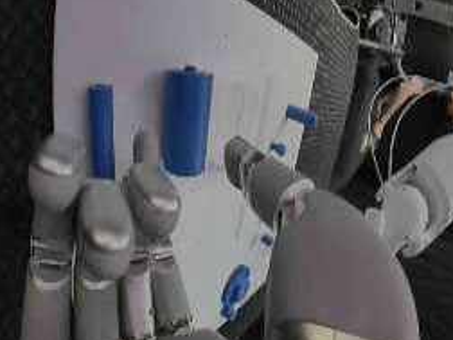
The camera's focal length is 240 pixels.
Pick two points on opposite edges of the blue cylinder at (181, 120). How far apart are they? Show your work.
Actual span ~ 3.1 cm
Opposite edges: (165, 119), (209, 123)
Span in pixels = sqrt((209 - 165)**2 + (123 - 119)**2) = 44 px
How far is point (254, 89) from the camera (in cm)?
23.9
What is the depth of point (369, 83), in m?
1.073
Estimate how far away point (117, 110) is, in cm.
14.6
